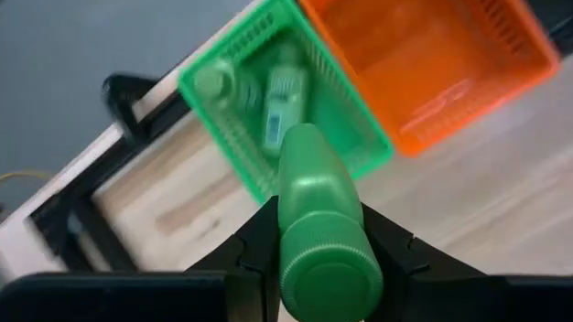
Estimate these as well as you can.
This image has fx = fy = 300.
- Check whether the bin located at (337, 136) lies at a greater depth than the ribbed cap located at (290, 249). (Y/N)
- Y
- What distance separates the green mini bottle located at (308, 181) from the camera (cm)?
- 8.6cm
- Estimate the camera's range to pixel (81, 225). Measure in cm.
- 33.9cm
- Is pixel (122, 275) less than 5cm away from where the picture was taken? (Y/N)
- Y
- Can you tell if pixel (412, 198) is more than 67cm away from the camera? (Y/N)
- N
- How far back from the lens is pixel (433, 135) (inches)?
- 8.6in
